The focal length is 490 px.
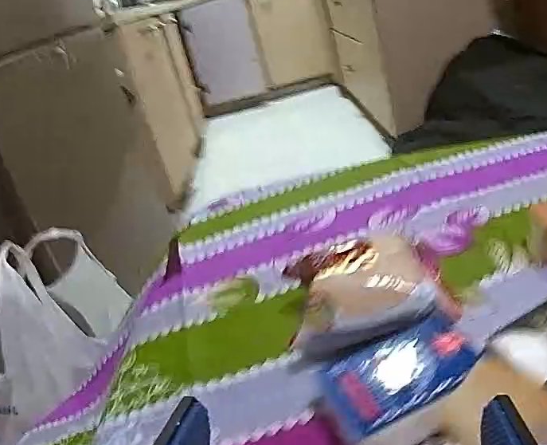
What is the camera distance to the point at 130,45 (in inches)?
59.06

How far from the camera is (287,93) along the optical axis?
296.9cm

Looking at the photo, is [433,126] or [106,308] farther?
[433,126]

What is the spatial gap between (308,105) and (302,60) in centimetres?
38.9

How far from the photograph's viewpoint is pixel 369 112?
81.68 inches

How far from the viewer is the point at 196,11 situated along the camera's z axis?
8.778 feet

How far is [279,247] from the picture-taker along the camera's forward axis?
38.4 cm

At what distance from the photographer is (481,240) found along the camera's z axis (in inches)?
12.46

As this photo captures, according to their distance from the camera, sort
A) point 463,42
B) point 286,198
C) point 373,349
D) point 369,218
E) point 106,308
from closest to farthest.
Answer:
point 373,349 → point 369,218 → point 286,198 → point 106,308 → point 463,42

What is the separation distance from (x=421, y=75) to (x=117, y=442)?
1516 millimetres

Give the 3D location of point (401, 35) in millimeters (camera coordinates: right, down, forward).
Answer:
(391, -608, 1458)

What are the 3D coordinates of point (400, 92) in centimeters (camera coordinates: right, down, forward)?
(41.0, -43.9, 155.2)

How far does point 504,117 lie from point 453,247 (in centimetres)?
94.1

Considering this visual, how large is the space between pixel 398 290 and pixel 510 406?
0.150m

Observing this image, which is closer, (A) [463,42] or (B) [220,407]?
(B) [220,407]

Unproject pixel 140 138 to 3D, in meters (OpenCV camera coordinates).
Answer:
(-0.330, -0.209, 1.169)

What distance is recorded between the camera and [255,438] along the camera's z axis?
230mm

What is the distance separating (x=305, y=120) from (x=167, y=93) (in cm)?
76.3

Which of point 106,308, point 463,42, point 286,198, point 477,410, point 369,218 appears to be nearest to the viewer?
point 477,410

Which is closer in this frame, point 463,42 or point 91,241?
point 91,241

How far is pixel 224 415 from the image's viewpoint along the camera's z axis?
0.251m

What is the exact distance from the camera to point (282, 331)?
0.975 feet

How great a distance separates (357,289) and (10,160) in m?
0.579
